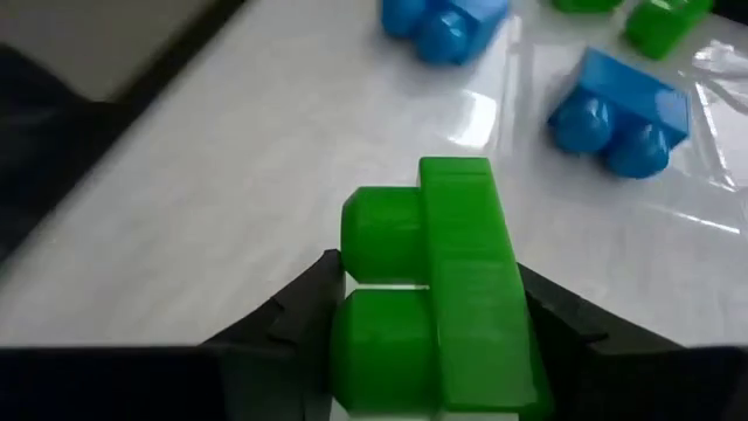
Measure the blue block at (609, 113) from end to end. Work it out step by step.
Real span: about 6.2 cm
Edge pixels: (569, 94), (675, 146)
Apparent span = sqrt((675 - 569)^2 + (146 - 94)^2) = 118 px
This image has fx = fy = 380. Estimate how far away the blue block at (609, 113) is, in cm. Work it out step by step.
Depth = focal length * real span / apparent span = 380 * 6.2 / 118 = 20.0 cm
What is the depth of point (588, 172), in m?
0.214
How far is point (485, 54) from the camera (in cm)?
25.3
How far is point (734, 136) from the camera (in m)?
0.258
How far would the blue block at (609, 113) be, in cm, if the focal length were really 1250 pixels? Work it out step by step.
Depth = focal length * real span / apparent span = 1250 * 6.2 / 118 = 65.7 cm
